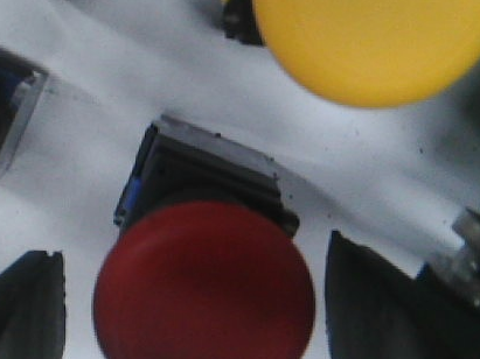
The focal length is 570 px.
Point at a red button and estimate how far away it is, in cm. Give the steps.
Location: (204, 295)
Edge pixels: (94, 306), (314, 306)
Apparent size = 314 − 94 = 220 px
Real size ≈ 3.8 cm
Depth = focal length × real size / apparent size = 570 × 3.8 / 220 = 9.8 cm
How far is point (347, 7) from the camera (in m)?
0.084
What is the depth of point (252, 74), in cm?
16.1
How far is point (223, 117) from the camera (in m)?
0.164
